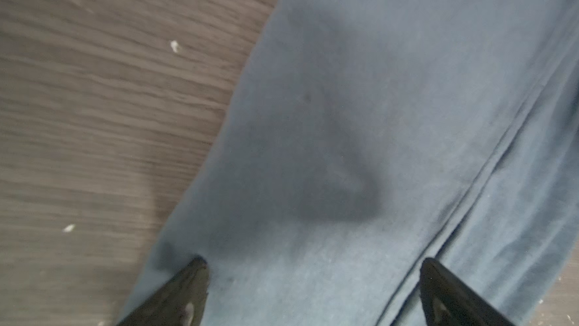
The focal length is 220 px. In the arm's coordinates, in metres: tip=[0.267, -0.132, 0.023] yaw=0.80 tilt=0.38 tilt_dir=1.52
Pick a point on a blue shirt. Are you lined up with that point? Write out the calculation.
Blue shirt: pixel (328, 180)
Where the gripper would land: (299, 250)
Error right in the image ≈ 0.015 m
Error up in the image ≈ 0.033 m
Image right, in the arm's axes = (cos(yaw), sin(yaw)) = (cos(0.80), sin(0.80)) = (0.697, 0.717)
Image up, in the arm's axes = (-sin(yaw), cos(yaw)) = (-0.717, 0.697)
Move = error right * image right + error up * image up = 0.015 * (0.697, 0.717) + 0.033 * (-0.717, 0.697) = (-0.013, 0.034) m
Goal = tip + move = (0.267, -0.132) + (-0.013, 0.034) = (0.254, -0.098) m
Distance to move = sqrt((-0.013)^2 + 0.034^2) = 0.036 m
Lined up (within 0.02 m)? 0.036 >= 0.02, so no
